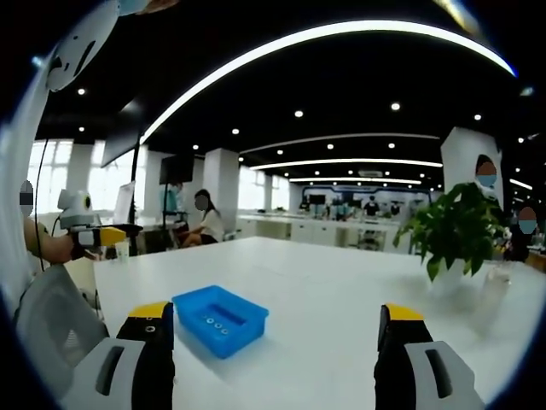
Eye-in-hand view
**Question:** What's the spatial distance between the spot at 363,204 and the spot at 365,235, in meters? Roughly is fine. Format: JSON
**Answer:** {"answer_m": 1.1}

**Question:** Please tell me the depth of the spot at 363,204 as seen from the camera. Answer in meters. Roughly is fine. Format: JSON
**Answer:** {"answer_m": 4.6}

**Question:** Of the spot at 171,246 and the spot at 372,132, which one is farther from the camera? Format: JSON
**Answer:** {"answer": "spot at 372,132"}

